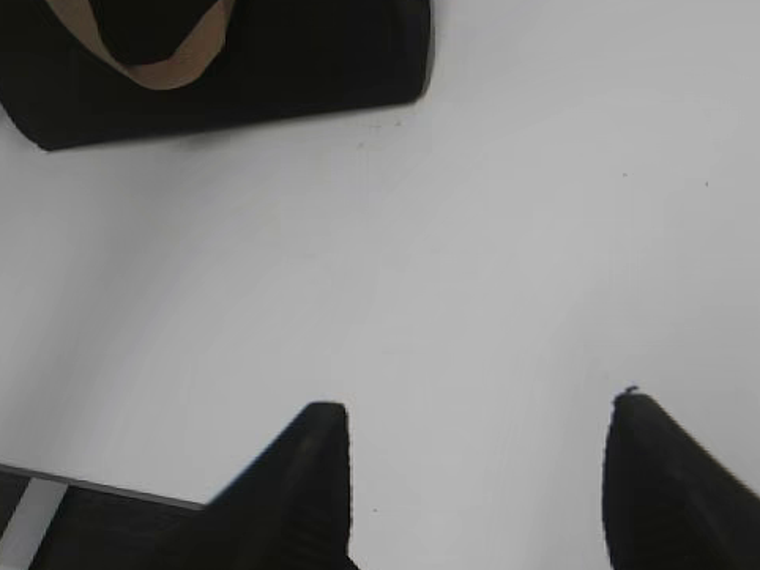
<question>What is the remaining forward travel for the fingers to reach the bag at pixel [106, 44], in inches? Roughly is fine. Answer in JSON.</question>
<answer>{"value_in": 13}</answer>
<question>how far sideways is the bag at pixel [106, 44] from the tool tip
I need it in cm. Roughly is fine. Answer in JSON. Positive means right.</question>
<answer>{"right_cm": -19}</answer>
